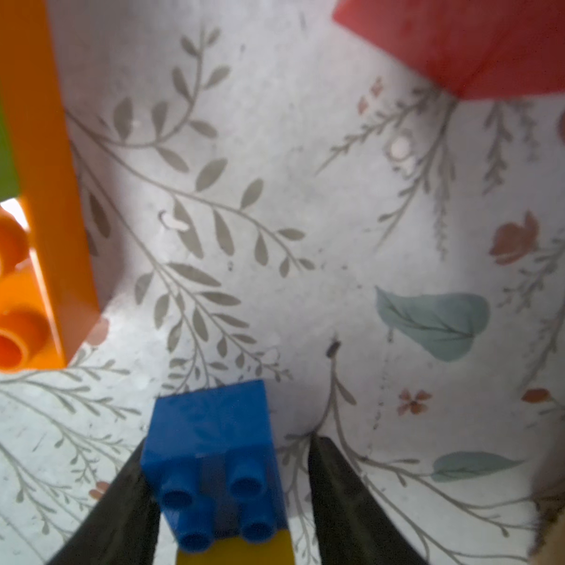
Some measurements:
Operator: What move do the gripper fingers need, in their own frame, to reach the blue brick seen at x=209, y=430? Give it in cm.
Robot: left 0.7 cm, then up 2.2 cm, then back 1.0 cm
